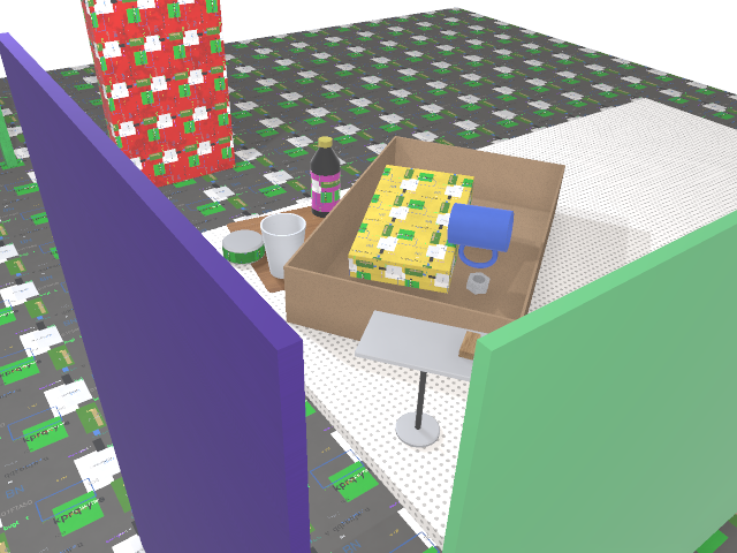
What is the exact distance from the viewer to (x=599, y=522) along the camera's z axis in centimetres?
111.1

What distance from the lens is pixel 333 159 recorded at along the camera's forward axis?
141.1 cm

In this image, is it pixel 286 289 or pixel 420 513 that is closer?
pixel 420 513

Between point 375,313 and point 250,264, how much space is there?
18.58 inches

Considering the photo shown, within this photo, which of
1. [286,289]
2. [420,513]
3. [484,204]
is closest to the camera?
[420,513]

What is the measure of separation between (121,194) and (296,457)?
0.333 meters

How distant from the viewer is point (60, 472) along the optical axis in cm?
198.5

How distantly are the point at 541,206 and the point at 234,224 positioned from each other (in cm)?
70.6

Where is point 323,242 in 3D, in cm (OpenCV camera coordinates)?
(-8.6, -6.5, 124.5)

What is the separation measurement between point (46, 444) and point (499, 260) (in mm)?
1581

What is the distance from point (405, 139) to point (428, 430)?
2.656 ft

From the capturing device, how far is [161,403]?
33.62 inches

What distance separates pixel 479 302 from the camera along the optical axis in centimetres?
123.0

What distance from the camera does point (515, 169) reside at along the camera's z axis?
1502 millimetres

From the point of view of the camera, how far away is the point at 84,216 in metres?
0.878

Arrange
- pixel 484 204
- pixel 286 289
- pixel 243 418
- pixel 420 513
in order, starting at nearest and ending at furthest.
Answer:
1. pixel 243 418
2. pixel 420 513
3. pixel 286 289
4. pixel 484 204

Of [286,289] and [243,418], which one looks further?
[286,289]

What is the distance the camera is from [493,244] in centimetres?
116.1

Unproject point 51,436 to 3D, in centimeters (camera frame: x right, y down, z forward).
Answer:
(-101.7, 51.1, 210.0)

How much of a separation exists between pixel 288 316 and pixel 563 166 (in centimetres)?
71.7

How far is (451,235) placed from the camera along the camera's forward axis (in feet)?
3.866

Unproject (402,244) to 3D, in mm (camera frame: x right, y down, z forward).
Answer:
(64, -59, 1225)
